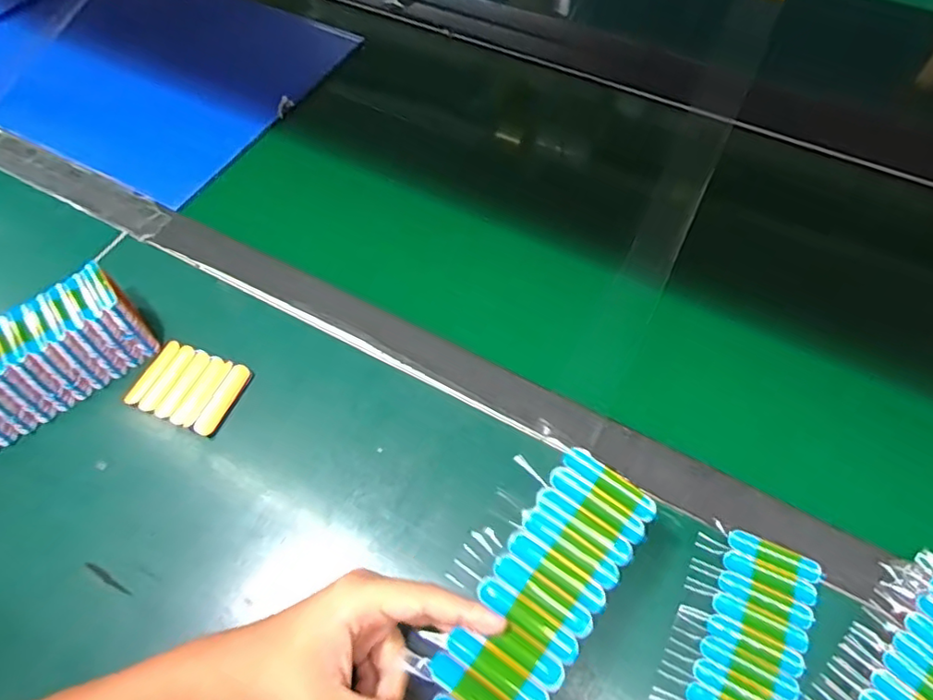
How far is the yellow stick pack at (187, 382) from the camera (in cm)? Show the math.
Edges: (146, 368), (233, 405)
Real size ≈ 7.9 cm
Size in pixels = √((233 - 146)² + (405 - 368)²) = 95 px
Focal length ≈ 570 px
Depth = focal length · real size / size in pixels = 570 · 7.9 / 95 = 47.4 cm
